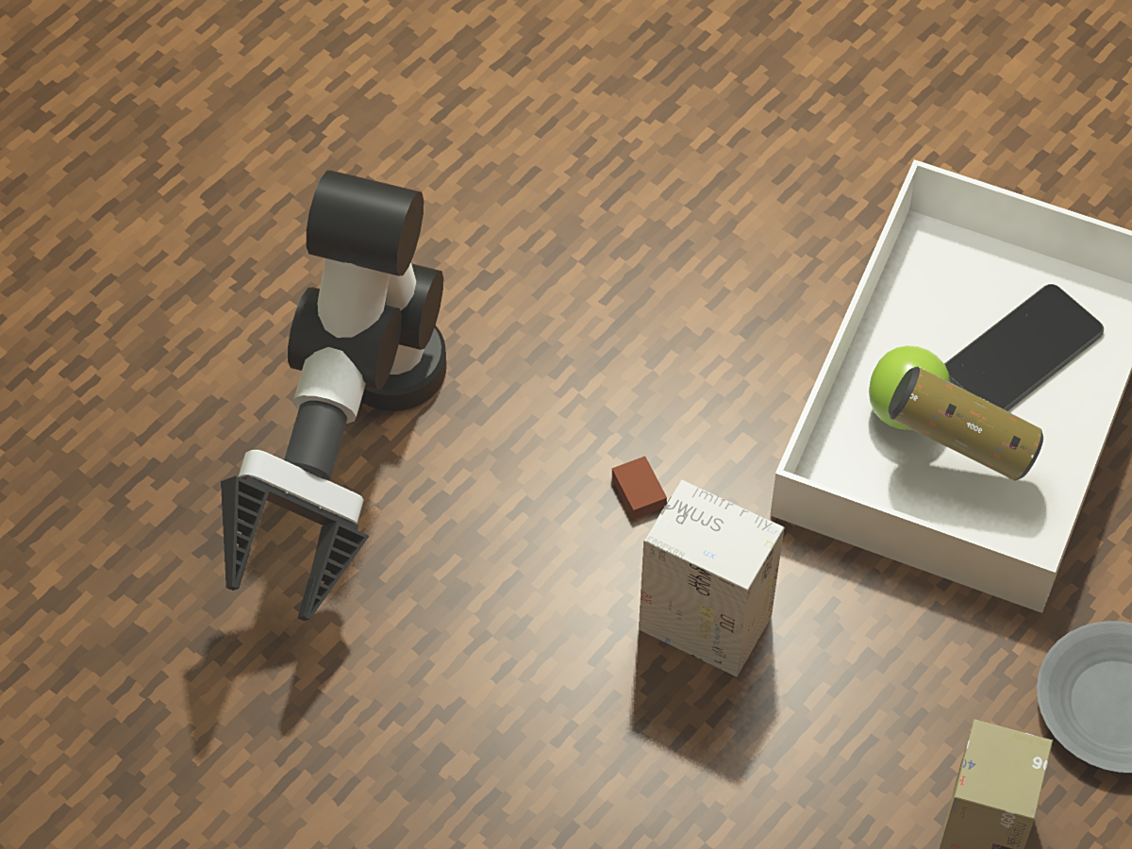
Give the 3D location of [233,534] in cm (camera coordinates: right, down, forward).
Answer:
(-28.0, 9.2, 234.6)

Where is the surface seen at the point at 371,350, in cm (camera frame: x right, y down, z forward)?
(-16.9, -6.4, 241.4)

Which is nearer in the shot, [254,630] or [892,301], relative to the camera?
[254,630]

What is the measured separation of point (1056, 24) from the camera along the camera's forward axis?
285.6 centimetres

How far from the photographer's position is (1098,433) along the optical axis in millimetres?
2591

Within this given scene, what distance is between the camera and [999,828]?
7.482 feet

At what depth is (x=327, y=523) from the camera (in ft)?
7.906

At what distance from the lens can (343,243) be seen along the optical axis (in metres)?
2.341

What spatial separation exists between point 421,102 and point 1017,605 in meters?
0.793

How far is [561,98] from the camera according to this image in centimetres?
280.2

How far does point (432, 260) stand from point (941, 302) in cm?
49.1

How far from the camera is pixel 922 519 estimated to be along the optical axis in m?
2.541

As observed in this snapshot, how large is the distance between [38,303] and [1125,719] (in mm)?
1087

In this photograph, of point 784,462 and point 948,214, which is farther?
point 948,214

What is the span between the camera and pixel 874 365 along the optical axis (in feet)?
8.628

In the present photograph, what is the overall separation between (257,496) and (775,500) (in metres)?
0.476
